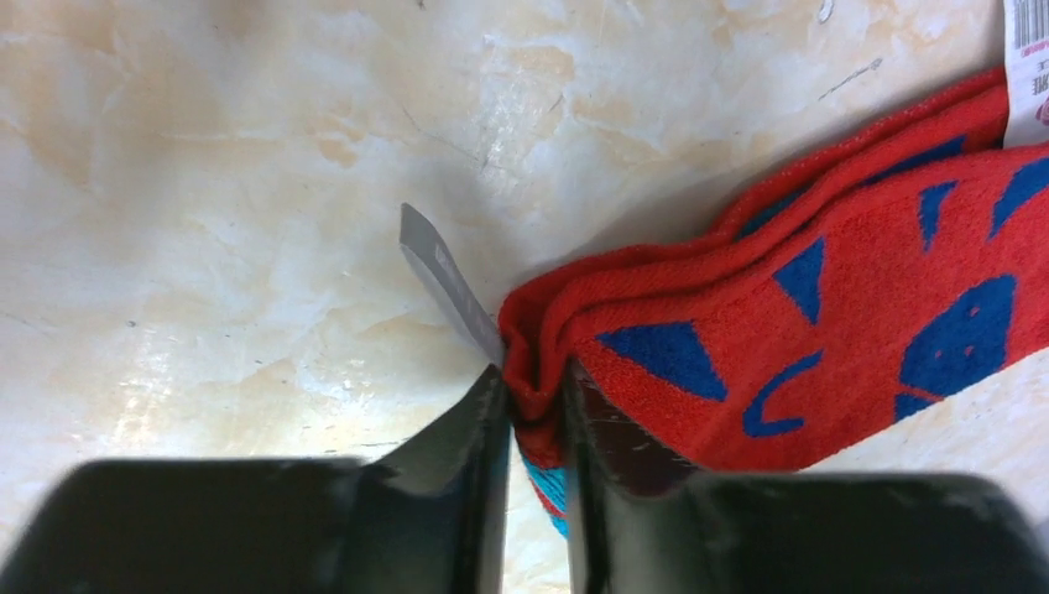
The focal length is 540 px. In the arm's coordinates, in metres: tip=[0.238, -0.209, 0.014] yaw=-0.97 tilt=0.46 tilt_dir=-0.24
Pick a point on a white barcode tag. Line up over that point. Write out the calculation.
White barcode tag: at (1021, 92)
Spot straight below the gripper: (533, 366)
Offset right in the image ~ 0.151 m
Offset up in the image ~ 0.063 m
Image right, in the arm's axes = (cos(yaw), sin(yaw)) = (cos(-0.97), sin(-0.97)) = (0.565, -0.825)
Image up, in the arm's axes = (-sin(yaw), cos(yaw)) = (0.825, 0.565)
Move = offset right * image right + offset up * image up = 0.151 * (0.565, -0.825) + 0.063 * (0.825, 0.565) = (0.137, -0.089) m
New position = tip + move = (0.238, -0.209) + (0.137, -0.089) = (0.375, -0.298) m
Length of the move = sqrt(0.137**2 + (-0.089)**2) = 0.163 m
Already lined up (within 0.02 m)? 0.163 >= 0.02, so no
